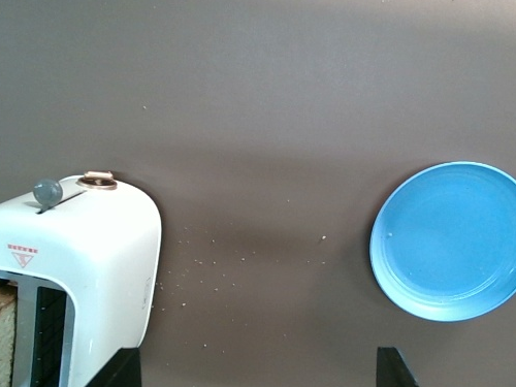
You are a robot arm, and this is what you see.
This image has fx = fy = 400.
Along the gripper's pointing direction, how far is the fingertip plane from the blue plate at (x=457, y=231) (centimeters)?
32.0
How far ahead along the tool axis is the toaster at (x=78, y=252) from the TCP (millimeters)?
161
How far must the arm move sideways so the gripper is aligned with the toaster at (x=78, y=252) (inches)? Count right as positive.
-6.2
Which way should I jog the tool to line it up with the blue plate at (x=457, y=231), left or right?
right
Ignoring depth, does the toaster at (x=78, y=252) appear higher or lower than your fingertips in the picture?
higher
